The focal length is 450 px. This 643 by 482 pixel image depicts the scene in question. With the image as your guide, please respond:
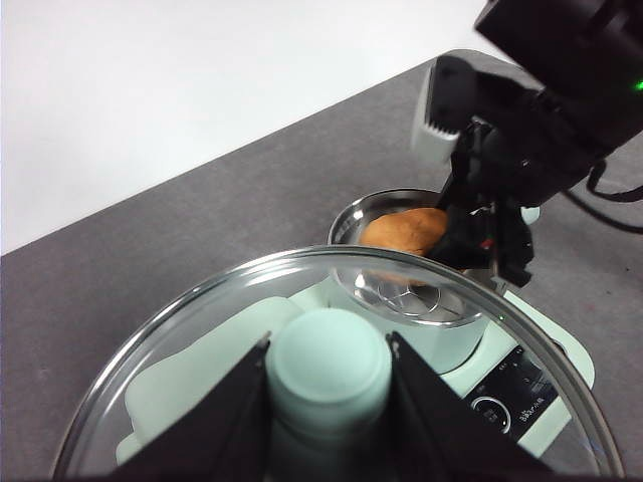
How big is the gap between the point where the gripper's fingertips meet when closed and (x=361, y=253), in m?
0.067

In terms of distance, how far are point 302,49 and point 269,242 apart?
1.089 ft

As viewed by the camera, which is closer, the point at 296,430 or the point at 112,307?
the point at 296,430

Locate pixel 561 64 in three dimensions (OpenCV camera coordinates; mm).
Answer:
(123, -94, 244)

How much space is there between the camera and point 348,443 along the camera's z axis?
99 millimetres

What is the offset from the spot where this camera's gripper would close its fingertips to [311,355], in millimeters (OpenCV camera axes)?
(-5, -4, -20)

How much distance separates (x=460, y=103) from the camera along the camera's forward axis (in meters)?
0.297

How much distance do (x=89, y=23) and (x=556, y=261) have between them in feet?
2.018

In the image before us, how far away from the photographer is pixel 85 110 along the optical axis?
554 millimetres

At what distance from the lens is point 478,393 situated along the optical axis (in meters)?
0.383

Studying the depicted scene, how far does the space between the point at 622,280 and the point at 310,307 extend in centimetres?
51.8

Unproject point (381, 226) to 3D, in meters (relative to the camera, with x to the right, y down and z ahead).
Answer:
(0.046, -0.013, 0.399)

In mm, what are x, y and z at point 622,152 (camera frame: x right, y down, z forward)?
(474, -144, 741)

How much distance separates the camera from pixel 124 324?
0.505m

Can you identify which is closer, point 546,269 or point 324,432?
point 324,432

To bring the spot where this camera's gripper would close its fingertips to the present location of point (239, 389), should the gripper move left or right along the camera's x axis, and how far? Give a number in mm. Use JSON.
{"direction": "left", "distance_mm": 19}

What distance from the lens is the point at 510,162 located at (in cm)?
31.7

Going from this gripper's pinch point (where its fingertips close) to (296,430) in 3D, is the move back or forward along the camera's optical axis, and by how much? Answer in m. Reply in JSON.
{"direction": "back", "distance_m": 0.025}

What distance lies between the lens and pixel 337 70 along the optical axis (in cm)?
79.7

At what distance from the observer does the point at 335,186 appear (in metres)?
0.676

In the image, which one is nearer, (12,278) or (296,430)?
(296,430)

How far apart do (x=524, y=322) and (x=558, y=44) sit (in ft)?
0.528

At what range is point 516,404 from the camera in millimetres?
380

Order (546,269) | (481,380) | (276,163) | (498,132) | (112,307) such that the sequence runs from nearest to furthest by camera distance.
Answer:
(498,132) < (481,380) < (112,307) < (546,269) < (276,163)

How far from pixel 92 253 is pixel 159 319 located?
485mm

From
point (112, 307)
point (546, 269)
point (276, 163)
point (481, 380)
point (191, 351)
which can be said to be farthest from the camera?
point (276, 163)

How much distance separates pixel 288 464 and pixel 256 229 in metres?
0.519
